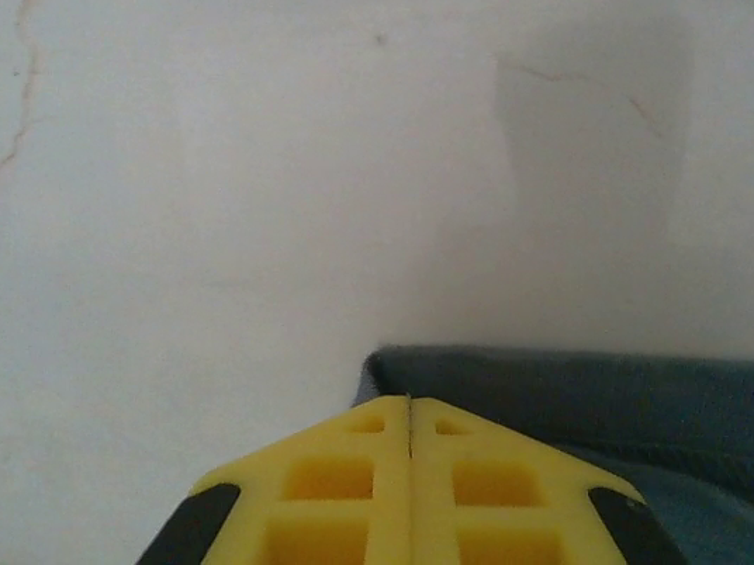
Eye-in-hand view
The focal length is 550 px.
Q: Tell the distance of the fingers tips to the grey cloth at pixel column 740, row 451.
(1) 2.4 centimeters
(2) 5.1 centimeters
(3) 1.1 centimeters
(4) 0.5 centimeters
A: (2) 5.1 centimeters
